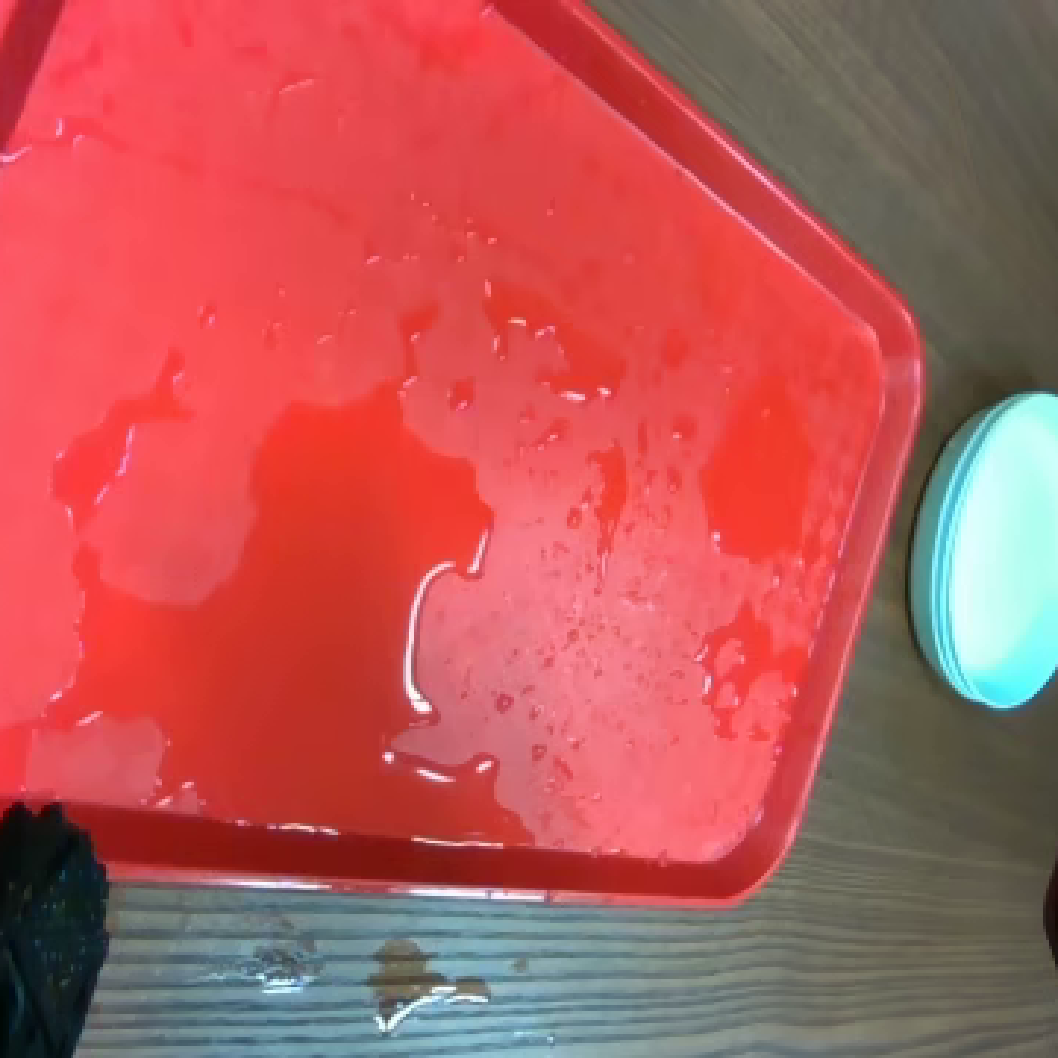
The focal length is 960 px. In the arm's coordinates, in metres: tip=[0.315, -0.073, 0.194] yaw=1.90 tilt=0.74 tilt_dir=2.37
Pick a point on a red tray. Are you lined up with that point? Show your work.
Red tray: at (342, 512)
Going straight down, the gripper lands at: (80, 564)
Offset right in the image ≈ 0.077 m
Offset up in the image ≈ 0.009 m
Image right, in the arm's axes = (cos(yaw), sin(yaw)) = (cos(1.90), sin(1.90)) = (-0.323, 0.946)
Image up, in the arm's axes = (-sin(yaw), cos(yaw)) = (-0.946, -0.323)
Move = offset right × image right + offset up × image up = 0.077 × (-0.323, 0.946) + 0.009 × (-0.946, -0.323) = (-0.033, 0.070) m
New position = tip + move = (0.315, -0.073) + (-0.033, 0.070) = (0.282, -0.003) m
Length of the move = √((-0.033)² + 0.070²) = 0.077 m
Lined up (within 0.02 m)? 0.077 ≥ 0.02, so no
